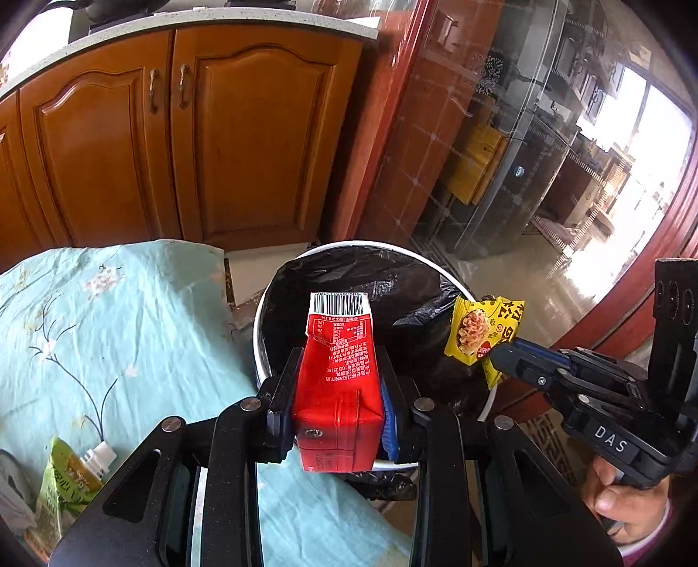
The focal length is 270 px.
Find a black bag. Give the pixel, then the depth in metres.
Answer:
(371, 279), 0.253 metres

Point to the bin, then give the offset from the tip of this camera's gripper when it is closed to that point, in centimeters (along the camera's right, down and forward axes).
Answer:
(261, 314), offset (-5.1, -1.6, 4.9)

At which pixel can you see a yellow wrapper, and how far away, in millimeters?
(480, 336), 159 millimeters

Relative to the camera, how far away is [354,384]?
9.3 centimetres

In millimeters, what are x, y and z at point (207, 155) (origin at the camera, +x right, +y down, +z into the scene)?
(-324, -332, 565)

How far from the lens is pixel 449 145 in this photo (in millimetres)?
421

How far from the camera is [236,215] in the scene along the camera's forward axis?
0.751 metres

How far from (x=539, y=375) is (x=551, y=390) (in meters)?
0.012

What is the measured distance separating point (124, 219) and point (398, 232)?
74.4cm

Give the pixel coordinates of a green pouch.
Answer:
[65, 484]

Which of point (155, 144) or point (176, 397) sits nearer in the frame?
point (176, 397)

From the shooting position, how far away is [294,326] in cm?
20.9

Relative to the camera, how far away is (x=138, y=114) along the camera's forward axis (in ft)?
1.291

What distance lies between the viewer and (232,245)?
832mm

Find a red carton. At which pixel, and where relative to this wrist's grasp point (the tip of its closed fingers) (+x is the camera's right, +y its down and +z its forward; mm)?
(338, 371), offset (1, -3, -32)

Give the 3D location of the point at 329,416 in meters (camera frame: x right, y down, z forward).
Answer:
(-0.002, 0.043, 0.082)

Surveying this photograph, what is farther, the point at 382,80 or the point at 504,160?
the point at 382,80

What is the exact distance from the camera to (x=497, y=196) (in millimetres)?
359

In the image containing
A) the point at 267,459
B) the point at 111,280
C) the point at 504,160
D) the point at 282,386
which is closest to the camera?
the point at 267,459

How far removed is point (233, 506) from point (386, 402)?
0.060 meters

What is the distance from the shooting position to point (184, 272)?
0.239 m

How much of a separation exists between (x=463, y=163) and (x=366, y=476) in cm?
48.0
